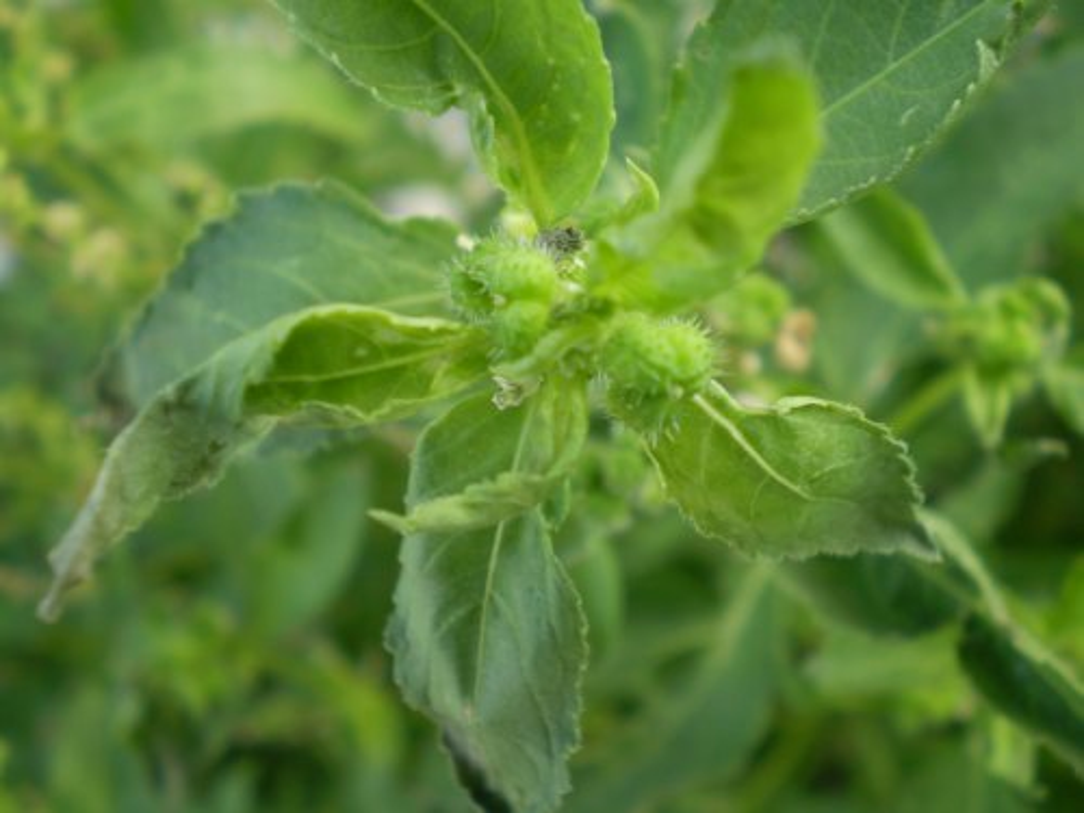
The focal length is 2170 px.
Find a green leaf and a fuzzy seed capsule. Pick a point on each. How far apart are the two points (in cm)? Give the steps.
Green leaf: pixel (250, 406), depth ≈ 8.6 cm
Fuzzy seed capsule: pixel (653, 367), depth ≈ 8.2 cm
Difference in the image plane ≈ 1.6 cm
Depth difference = 8.6 - 8.2 = 0.4 cm
Total distance = sqrt(difference in the image plane^2 + depth difference^2) = sqrt(1.6^2 + 0.4^2) = 1.6 cm
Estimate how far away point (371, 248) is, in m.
0.10
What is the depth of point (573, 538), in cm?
11.0
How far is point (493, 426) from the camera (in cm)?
9.0
